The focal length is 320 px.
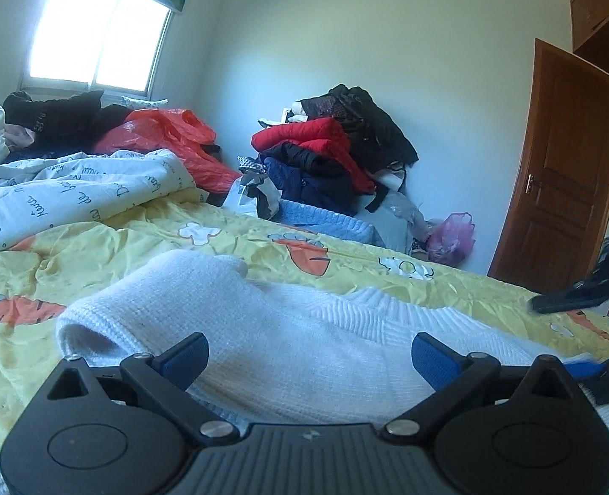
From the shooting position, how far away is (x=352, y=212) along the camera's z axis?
165.7cm

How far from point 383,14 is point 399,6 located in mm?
146

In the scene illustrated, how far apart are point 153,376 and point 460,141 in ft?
7.459

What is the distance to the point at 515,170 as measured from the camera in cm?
181.5

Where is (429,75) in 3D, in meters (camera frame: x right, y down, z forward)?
(0.868, -1.210, 1.867)

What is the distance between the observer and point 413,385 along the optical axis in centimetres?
19.3

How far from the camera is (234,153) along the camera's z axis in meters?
2.444

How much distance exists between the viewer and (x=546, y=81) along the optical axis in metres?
1.554

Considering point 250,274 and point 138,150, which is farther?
point 138,150

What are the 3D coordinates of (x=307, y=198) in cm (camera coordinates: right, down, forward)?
(1.2, -23.4, 149.2)

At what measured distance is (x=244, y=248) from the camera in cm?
40.0

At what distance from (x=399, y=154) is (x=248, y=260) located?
1785 mm

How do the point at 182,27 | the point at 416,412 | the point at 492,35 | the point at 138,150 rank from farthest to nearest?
the point at 182,27, the point at 492,35, the point at 138,150, the point at 416,412

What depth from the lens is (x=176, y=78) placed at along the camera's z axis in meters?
2.170

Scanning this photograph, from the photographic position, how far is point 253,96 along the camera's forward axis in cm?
230.1

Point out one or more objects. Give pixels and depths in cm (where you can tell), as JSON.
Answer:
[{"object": "red plastic bag", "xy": [175, 133], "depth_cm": 76.4}, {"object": "white knit sweater", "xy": [273, 338]}, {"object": "yellow carrot-print bedsheet", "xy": [103, 253], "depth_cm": 29.9}, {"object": "brown door", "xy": [560, 168], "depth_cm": 166.2}]

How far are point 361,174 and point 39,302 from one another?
1.619 metres

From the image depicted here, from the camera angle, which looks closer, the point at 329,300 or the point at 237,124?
the point at 329,300
